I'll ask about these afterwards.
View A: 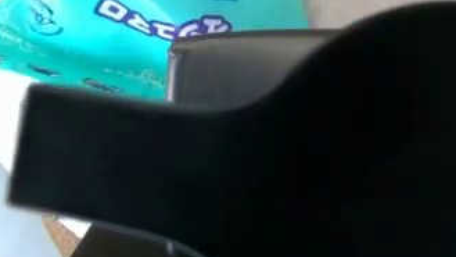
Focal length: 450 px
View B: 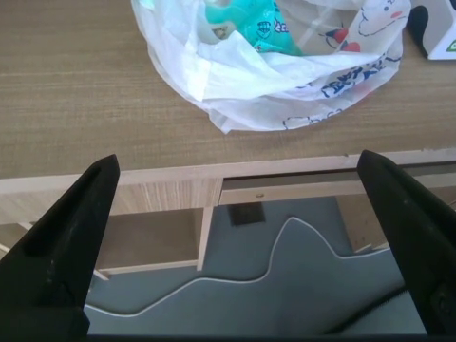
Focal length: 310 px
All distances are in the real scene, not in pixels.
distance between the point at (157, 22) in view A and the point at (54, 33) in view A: 35 mm.
